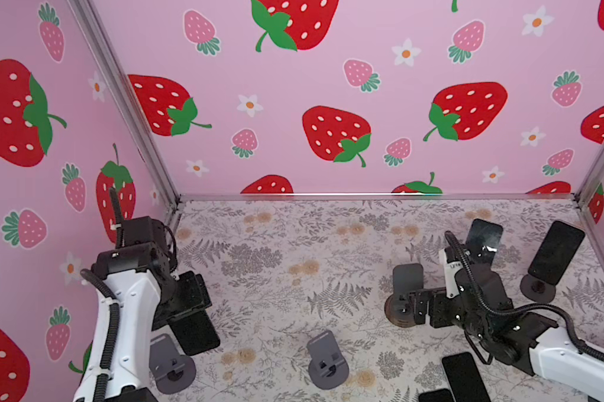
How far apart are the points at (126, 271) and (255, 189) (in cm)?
73.2
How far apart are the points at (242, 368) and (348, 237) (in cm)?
42.3
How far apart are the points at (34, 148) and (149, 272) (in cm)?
39.6
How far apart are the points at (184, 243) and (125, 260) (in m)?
0.591
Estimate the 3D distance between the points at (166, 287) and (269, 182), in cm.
63.2
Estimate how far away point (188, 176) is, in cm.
120.9
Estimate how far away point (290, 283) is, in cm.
105.4
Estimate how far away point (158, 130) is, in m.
1.097
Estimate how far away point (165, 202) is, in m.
1.243
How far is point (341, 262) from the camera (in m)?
1.096
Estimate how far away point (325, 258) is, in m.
1.103
